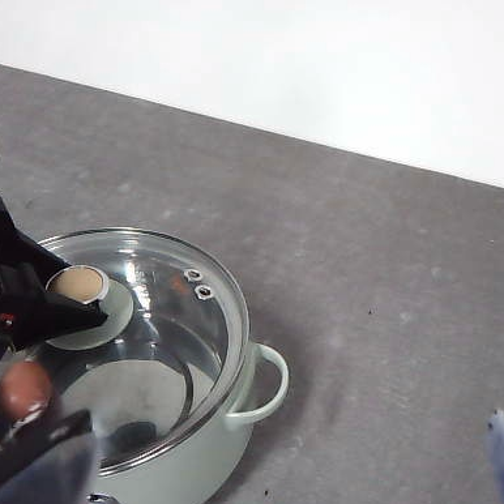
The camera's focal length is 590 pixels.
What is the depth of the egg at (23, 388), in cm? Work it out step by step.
True span ≈ 4.6 cm
Edge pixels: (12, 365), (36, 412)
Span in pixels = √((36 − 12)² + (412 − 365)²) = 53 px
Distance from the camera = focal length × true span ÷ span in pixels = 590 × 4.6 ÷ 53 = 51.2 cm
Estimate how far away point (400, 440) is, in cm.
56.3
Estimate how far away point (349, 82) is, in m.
0.80
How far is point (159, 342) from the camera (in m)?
0.57
